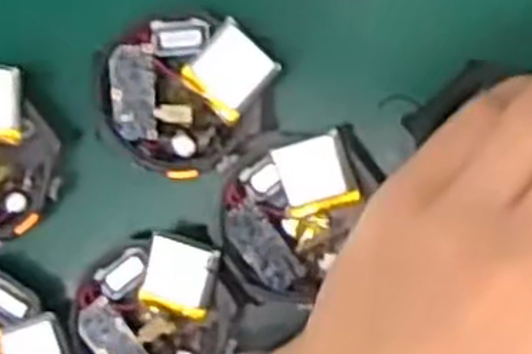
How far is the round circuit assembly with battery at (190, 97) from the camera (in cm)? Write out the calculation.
Edge pixels: (98, 73), (280, 73)
Physical size ~ 5.3 cm
Apparent size = 280 - 98 = 182 px
Focal length ~ 930 px
Depth = focal length * physical size / apparent size = 930 * 5.3 / 182 = 27.1 cm
